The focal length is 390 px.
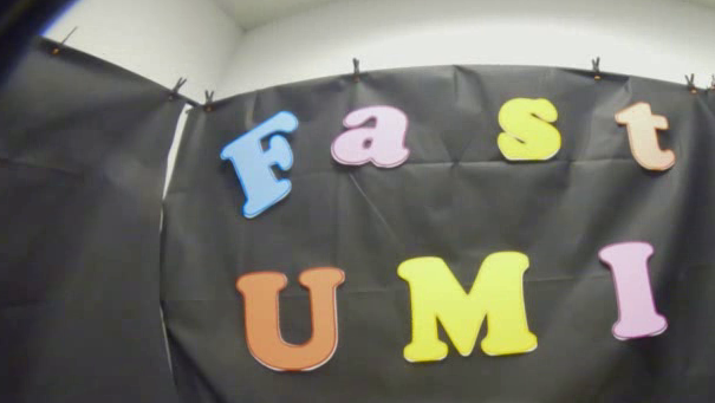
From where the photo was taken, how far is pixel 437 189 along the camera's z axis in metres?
1.08

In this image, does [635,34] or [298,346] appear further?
[635,34]

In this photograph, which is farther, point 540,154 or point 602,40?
point 602,40

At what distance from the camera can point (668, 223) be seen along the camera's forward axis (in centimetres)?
85.6

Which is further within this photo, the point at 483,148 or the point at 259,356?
the point at 483,148

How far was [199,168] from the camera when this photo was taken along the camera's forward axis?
1160 millimetres

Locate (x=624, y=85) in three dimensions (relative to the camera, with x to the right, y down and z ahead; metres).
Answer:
(0.913, -0.578, 1.131)

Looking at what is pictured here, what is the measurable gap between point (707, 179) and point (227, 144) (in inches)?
63.25

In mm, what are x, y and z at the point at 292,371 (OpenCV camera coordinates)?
(-211, 501, 952)

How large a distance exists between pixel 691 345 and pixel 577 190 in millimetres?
651

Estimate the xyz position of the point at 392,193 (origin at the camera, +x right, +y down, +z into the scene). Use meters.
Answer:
(0.101, -0.026, 1.100)

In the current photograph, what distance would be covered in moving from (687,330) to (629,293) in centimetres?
25.0

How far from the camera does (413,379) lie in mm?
874

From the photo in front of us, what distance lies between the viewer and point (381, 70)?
1.30m

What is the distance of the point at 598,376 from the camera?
0.74m

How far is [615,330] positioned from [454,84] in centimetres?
102.0

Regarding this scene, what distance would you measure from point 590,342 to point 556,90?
3.151ft

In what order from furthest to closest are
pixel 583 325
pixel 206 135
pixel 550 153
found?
pixel 206 135, pixel 550 153, pixel 583 325

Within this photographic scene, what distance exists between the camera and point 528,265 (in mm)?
942

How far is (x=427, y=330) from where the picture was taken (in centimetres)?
92.8

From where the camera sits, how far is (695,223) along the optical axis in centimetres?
84.2

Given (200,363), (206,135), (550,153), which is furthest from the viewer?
(206,135)

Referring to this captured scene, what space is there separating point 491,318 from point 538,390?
256 millimetres
